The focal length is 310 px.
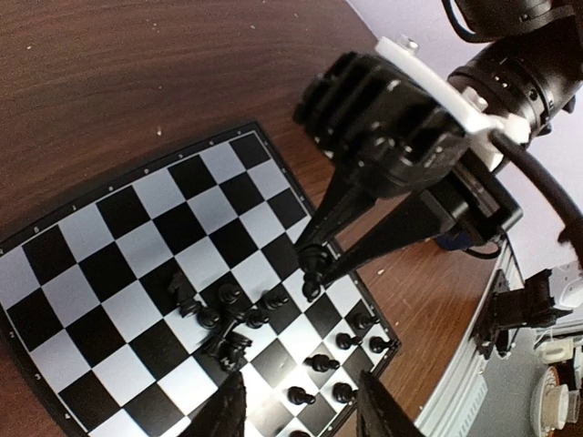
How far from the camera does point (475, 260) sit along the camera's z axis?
1.603ft

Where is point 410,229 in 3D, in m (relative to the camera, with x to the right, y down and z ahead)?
(0.049, 0.001, 0.131)

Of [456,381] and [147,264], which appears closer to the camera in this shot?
[147,264]

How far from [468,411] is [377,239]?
42.0 centimetres

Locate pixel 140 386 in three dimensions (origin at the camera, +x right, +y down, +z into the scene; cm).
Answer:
(-10.6, 10.6, 16.7)

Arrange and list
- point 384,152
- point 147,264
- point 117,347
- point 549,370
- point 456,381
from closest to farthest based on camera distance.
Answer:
point 384,152 < point 117,347 < point 147,264 < point 456,381 < point 549,370

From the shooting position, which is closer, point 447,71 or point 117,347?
point 117,347

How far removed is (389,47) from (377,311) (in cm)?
26.8

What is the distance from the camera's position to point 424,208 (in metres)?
0.125

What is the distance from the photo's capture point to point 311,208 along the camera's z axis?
0.291m

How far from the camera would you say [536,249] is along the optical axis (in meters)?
0.581

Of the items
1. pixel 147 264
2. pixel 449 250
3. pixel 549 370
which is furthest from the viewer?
pixel 549 370

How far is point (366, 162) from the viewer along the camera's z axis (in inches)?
2.44

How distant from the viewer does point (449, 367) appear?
0.366 metres

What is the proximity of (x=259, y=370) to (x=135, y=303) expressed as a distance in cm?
10.4

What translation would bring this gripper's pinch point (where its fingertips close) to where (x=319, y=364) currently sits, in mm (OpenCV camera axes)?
(15, 62, 146)

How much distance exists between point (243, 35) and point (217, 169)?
0.720 ft

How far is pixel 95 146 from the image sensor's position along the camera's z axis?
209 mm

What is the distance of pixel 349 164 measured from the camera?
0.066m

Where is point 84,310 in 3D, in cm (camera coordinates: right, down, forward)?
(-14.1, 5.4, 16.2)

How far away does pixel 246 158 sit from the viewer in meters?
0.267

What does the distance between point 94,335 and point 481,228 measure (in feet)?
0.763

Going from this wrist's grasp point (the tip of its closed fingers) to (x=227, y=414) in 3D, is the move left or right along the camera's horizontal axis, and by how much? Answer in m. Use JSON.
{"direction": "left", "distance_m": 0.020}

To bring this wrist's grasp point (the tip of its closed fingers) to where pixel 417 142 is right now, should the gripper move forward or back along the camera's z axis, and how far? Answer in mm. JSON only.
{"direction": "back", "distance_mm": 33}

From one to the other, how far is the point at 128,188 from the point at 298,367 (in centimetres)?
19.2

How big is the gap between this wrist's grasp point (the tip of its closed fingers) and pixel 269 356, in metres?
0.141

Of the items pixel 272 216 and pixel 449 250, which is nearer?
pixel 272 216
